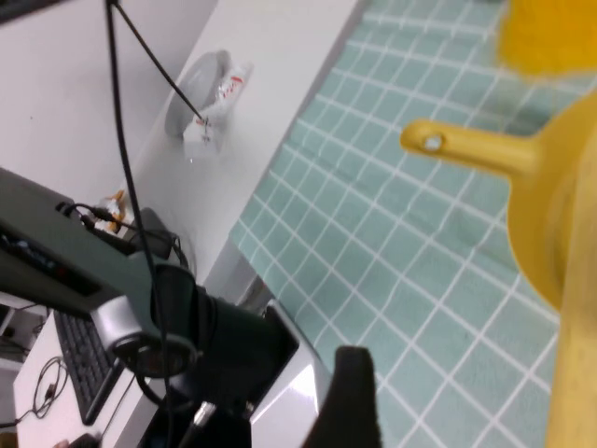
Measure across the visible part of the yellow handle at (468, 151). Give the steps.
Physical span: about 2.6 cm
Endpoints: (466, 165), (472, 129)
Span in the image = sqrt((472 - 466)^2 + (165 - 129)^2) = 36 px
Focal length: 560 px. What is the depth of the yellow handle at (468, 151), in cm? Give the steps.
Distance from the camera = focal length * physical span / span in the image = 560 * 2.6 / 36 = 40.4 cm
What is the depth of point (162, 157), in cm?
106.7
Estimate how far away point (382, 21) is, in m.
0.65
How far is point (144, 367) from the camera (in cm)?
48.4
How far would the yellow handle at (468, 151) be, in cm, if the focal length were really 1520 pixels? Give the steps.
Distance from the camera = focal length * physical span / span in the image = 1520 * 2.6 / 36 = 109.8 cm
